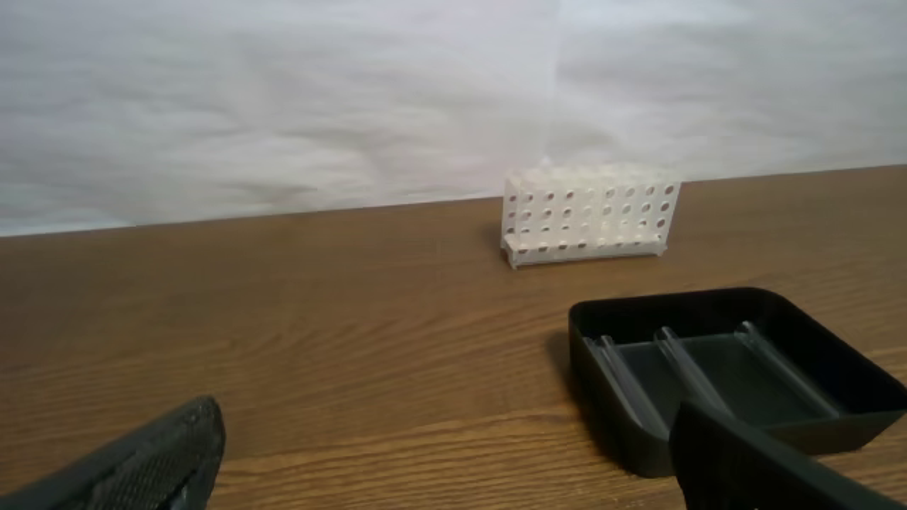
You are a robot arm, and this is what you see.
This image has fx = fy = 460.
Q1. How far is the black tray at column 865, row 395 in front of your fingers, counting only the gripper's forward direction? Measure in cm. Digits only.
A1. 16.4

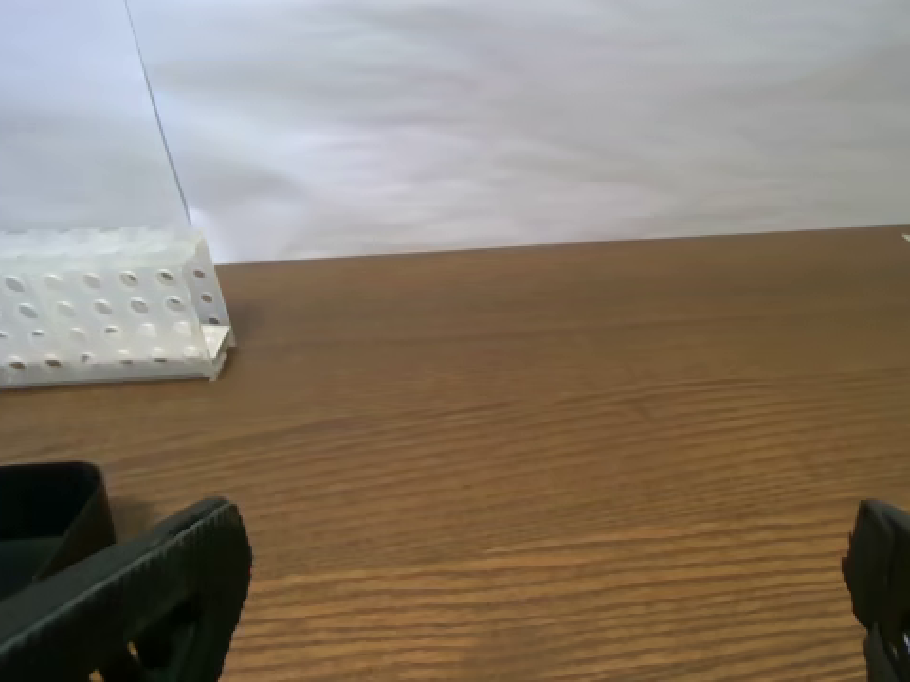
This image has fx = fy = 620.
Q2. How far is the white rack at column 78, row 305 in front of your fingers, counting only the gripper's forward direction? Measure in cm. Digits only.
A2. 25.8

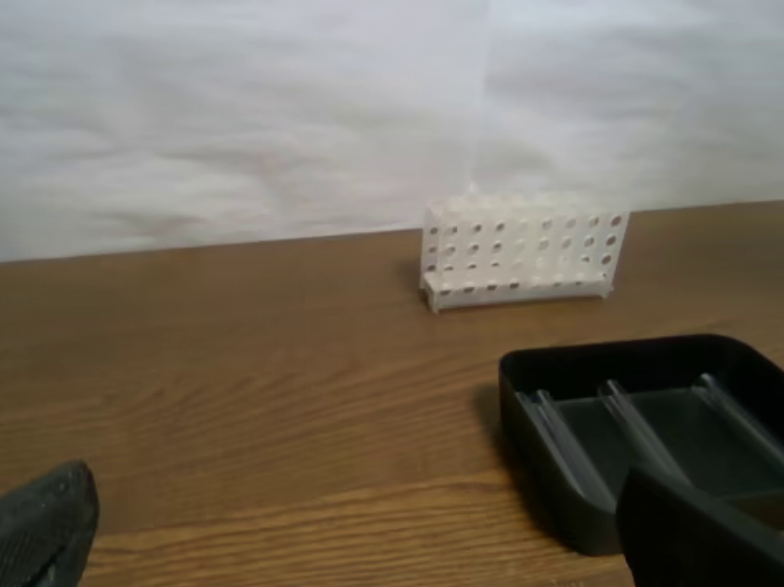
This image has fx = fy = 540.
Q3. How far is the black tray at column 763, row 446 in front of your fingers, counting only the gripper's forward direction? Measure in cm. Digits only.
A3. 19.7

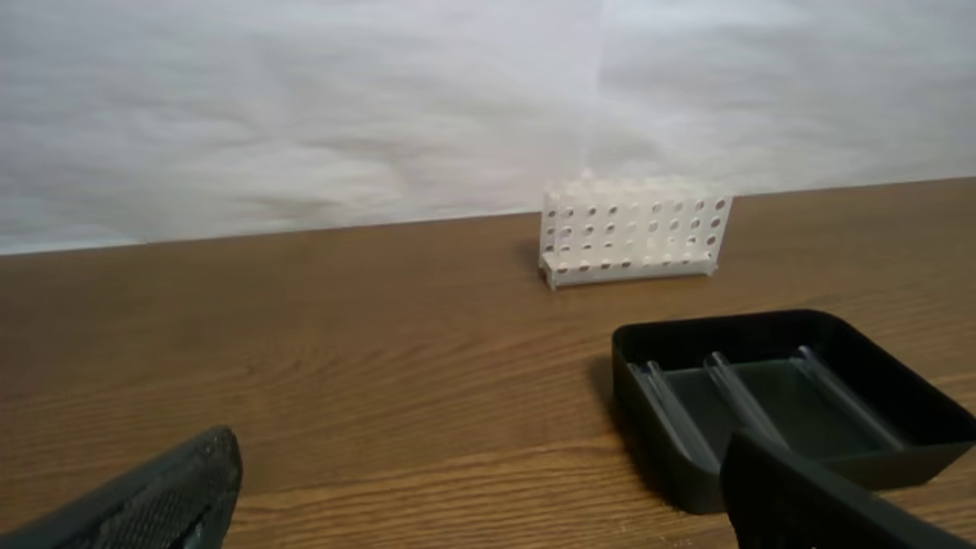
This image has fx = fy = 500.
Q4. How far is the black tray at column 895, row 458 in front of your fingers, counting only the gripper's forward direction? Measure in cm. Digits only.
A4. 13.3

